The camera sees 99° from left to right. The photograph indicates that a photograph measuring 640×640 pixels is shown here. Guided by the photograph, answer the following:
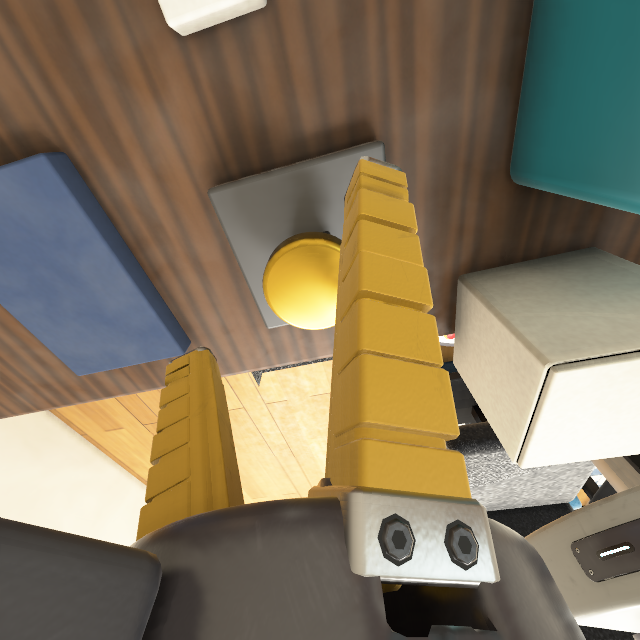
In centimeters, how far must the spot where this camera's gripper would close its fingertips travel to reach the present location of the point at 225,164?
16.9

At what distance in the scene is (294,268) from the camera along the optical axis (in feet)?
0.567

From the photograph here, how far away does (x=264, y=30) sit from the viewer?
0.175 metres

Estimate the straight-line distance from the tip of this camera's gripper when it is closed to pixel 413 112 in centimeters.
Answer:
18.3

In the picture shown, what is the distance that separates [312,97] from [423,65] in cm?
7.9

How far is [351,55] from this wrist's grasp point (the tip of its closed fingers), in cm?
18.9

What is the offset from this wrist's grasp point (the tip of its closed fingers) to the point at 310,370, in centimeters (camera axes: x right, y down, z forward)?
(-4.9, 25.5, 124.1)

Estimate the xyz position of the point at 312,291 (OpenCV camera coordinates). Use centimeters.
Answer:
(-0.5, -1.9, 18.2)

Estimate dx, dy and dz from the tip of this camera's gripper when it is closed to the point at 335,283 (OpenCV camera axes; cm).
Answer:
(1.1, -2.9, 3.8)

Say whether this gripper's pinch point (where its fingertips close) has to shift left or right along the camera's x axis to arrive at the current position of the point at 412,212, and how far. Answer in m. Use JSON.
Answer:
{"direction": "right", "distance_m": 0.026}

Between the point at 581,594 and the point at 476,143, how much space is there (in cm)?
47.1

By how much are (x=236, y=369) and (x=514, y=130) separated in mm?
361

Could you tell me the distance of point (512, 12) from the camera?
0.172 m

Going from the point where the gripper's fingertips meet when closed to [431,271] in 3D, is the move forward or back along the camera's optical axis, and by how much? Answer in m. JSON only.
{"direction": "forward", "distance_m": 0.132}

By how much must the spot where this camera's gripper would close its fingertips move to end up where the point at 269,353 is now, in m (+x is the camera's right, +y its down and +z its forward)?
(-0.062, 0.037, 0.192)

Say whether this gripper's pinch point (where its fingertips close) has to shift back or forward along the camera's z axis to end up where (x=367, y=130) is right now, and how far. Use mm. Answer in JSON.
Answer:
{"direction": "forward", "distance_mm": 65}

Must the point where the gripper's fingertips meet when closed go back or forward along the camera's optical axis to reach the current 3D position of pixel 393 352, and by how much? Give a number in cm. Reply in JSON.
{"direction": "back", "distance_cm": 9.3}

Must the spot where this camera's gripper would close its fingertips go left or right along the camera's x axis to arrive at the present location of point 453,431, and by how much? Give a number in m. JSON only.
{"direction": "right", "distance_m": 0.021}

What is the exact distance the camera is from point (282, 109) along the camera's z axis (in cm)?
19.8

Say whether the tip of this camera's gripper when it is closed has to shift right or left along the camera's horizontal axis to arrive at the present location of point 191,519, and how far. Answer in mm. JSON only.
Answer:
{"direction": "left", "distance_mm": 18}
